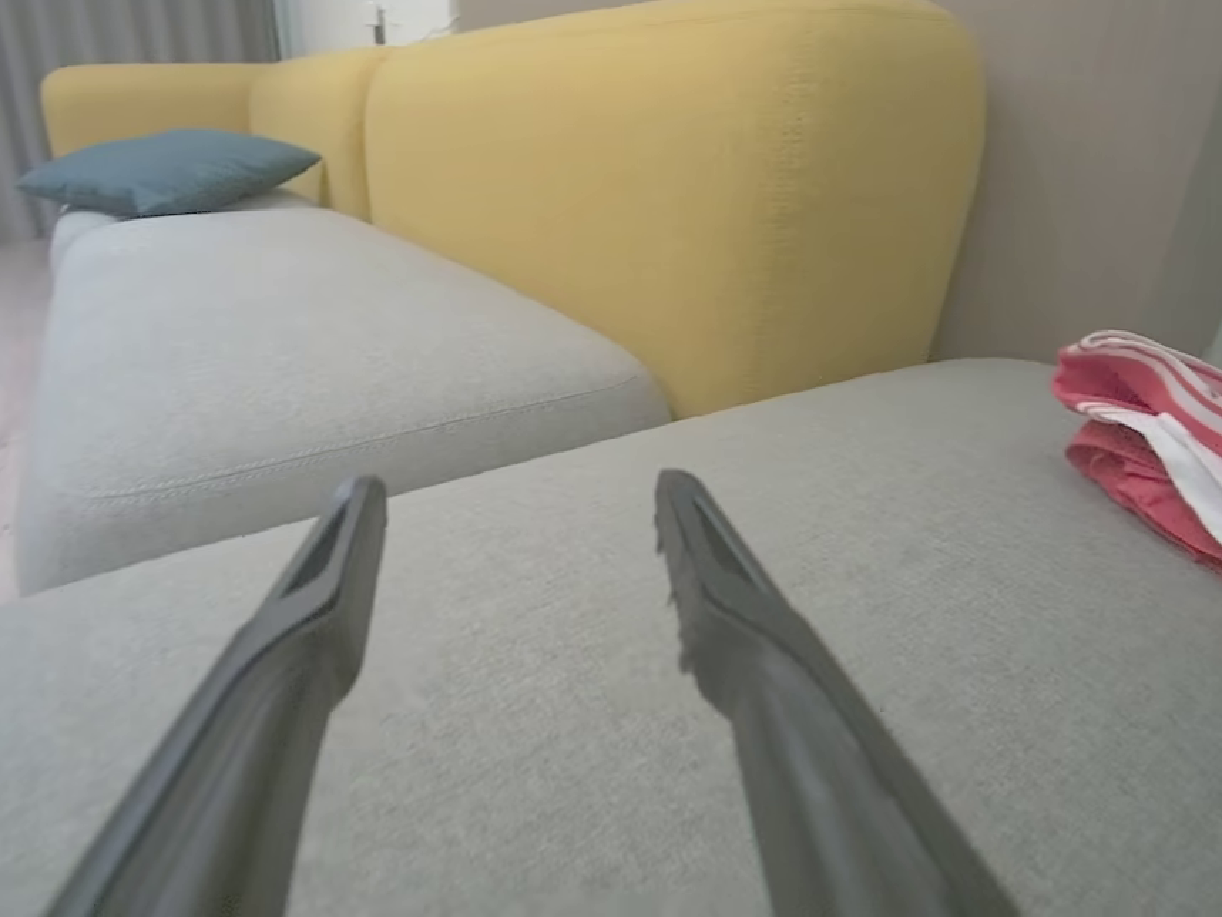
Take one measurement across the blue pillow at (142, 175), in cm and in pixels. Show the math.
True size ≈ 65.5 cm
Opposite edges: (19, 187), (319, 158)
Size in the image = sqrt((319 - 19)^2 + (187 - 158)^2) = 301 px
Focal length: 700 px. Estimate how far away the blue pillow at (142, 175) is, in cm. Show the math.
Depth = focal length * true size / size in the image = 700 * 65.5 / 301 = 152.3 cm
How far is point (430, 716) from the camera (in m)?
0.240
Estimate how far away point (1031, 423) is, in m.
0.461
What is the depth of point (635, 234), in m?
0.738
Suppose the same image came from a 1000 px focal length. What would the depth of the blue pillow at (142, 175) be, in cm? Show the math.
Depth = focal length * true size / size in the image = 1000 * 65.5 / 301 = 217.6 cm
